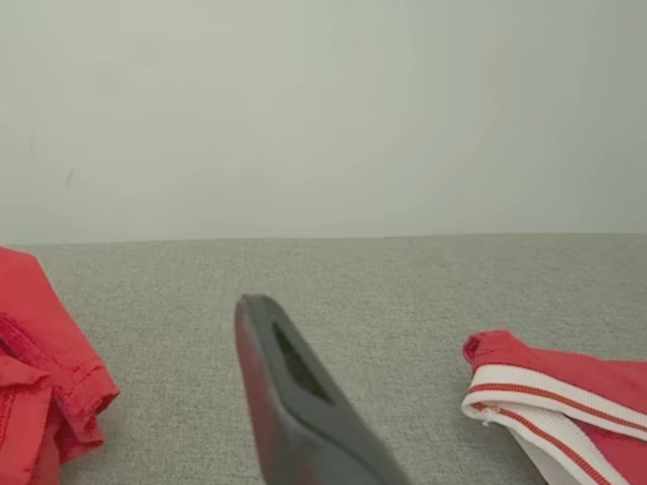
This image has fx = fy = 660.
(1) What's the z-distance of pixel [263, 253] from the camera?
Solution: About 45.1 cm
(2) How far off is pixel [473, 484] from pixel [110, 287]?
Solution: About 22.8 cm
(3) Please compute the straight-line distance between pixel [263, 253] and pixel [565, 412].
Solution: About 23.3 cm
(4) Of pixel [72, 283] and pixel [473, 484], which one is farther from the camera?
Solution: Pixel [72, 283]
